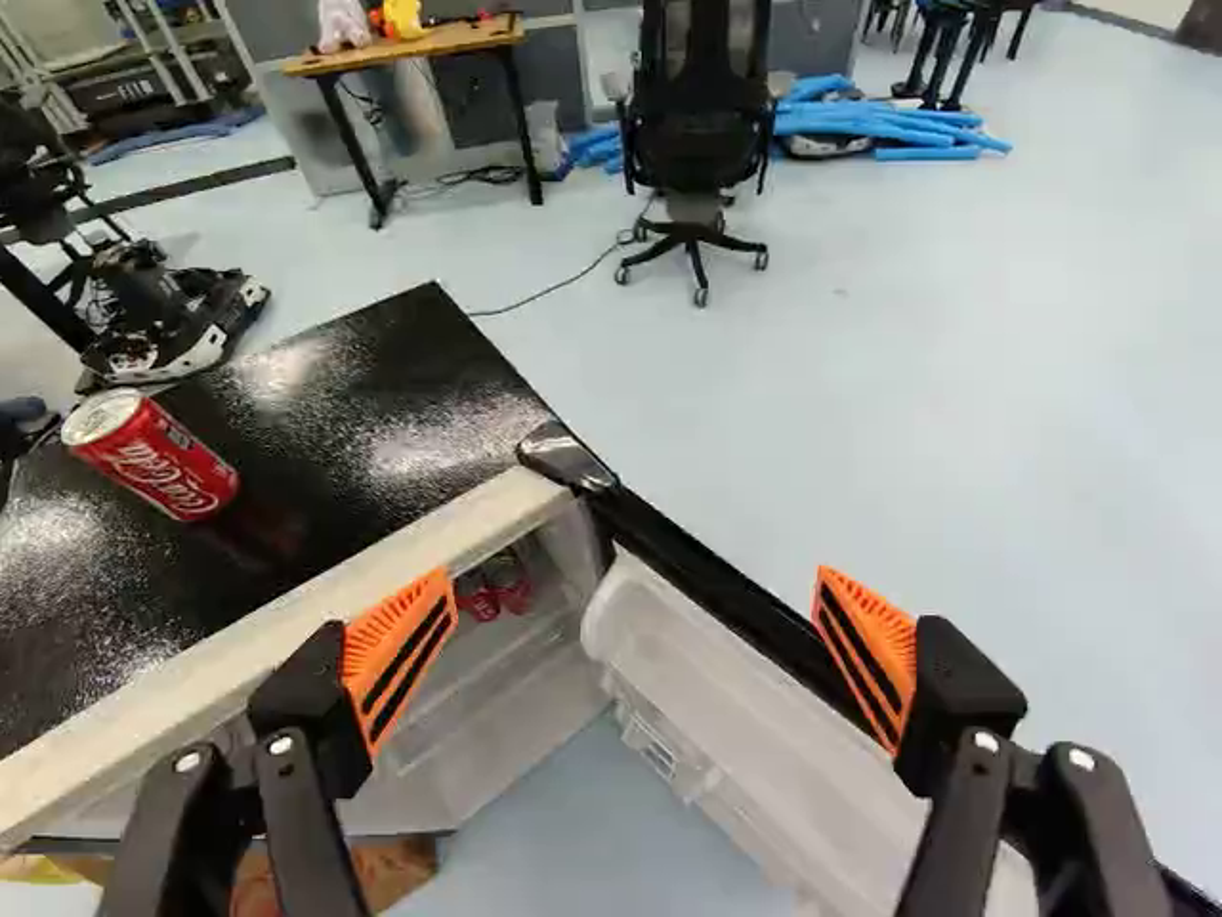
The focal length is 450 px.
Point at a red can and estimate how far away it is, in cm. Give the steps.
Location: (153, 453)
Opposite edges: (129, 489), (178, 420)
Apparent size = sqrt((178 - 129)^2 + (489 - 420)^2) = 85 px
Real size: about 6.0 cm
Depth = focal length * real size / apparent size = 450 * 6.0 / 85 = 31.8 cm
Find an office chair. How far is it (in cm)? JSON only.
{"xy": [694, 119], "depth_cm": 155.7}
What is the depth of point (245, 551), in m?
0.355
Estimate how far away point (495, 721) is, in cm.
91.5
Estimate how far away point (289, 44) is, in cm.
213.1
